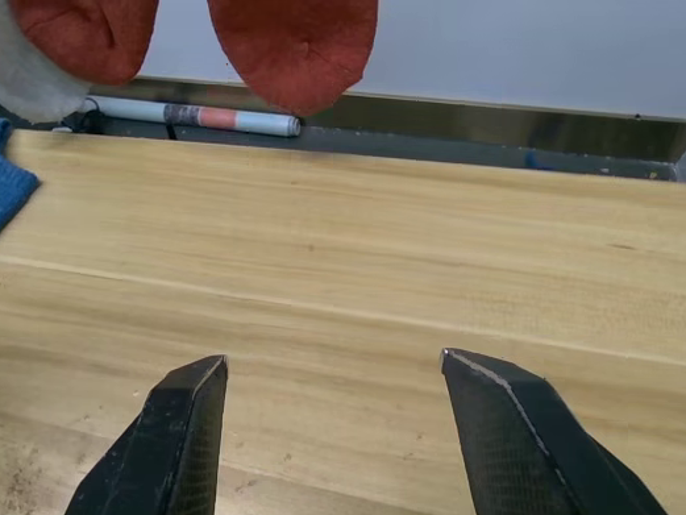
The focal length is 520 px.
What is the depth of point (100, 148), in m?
0.370
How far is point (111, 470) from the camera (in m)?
0.066
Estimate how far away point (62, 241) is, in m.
0.323
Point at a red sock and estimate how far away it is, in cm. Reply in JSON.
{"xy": [298, 52], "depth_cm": 30.3}
